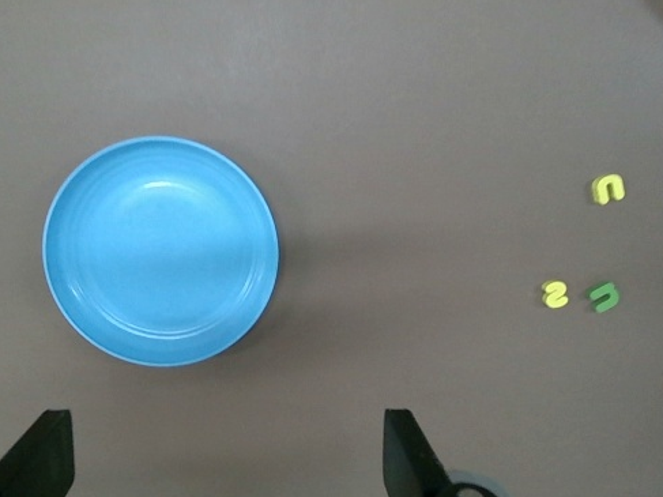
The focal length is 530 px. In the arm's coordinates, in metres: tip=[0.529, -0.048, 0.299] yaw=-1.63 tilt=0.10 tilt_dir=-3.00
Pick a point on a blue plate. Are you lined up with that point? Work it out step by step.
Blue plate: pixel (164, 249)
Spot straight below the gripper: (244, 230)
Error right in the image ~ -0.070 m
Error up in the image ~ -0.016 m
Image right, in the arm's axes = (cos(yaw), sin(yaw)) = (cos(-1.63), sin(-1.63)) = (-0.059, -0.998)
Image up, in the arm's axes = (-sin(yaw), cos(yaw)) = (0.998, -0.059)
Move = error right * image right + error up * image up = -0.070 * (-0.059, -0.998) + (-0.016) * (0.998, -0.059) = (-0.012, 0.071) m
New position = tip + move = (0.529, -0.048) + (-0.012, 0.071) = (0.517, 0.023) m
Length of the move = sqrt((-0.012)**2 + 0.071**2) = 0.072 m
Lined up (within 0.02 m)? 0.072 >= 0.02, so no
